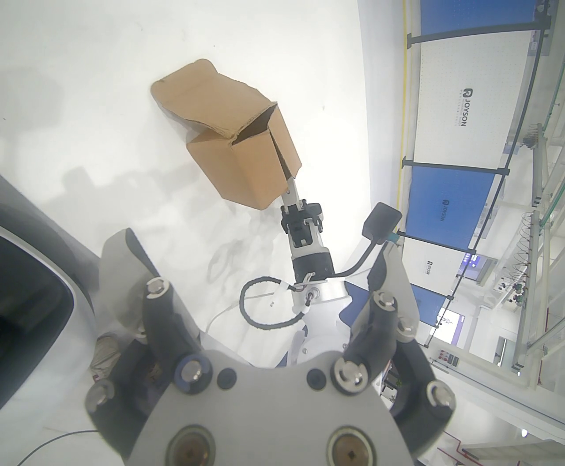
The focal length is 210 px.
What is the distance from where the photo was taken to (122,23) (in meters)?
0.163

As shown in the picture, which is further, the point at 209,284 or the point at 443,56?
the point at 443,56

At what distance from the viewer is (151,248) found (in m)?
0.238

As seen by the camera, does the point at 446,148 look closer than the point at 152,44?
No

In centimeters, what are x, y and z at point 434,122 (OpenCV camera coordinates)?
(201.3, -139.3, 254.3)

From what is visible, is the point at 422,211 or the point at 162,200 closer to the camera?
the point at 162,200

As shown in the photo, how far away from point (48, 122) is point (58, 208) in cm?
6.9

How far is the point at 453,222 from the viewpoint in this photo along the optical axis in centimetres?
319.5

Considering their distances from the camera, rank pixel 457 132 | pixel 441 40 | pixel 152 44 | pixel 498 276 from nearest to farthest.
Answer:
1. pixel 152 44
2. pixel 441 40
3. pixel 457 132
4. pixel 498 276

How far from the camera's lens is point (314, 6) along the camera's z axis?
308mm

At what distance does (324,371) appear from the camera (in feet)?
0.199

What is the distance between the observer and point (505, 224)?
13.323 feet

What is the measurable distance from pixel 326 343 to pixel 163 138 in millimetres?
283

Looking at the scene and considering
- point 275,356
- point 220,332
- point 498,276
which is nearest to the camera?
point 220,332

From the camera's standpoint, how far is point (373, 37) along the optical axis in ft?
5.629

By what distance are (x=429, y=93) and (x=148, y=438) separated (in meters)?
3.462

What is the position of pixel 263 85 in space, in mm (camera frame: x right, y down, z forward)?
(-16, -204, 286)

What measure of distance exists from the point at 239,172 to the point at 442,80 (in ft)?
10.640

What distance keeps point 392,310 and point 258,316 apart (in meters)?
0.381

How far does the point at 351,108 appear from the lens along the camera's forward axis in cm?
46.7

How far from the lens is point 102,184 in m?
0.189

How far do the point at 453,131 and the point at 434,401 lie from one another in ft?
11.361

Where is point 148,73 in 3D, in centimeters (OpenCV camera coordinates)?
(-11.9, -15.1, 19.0)
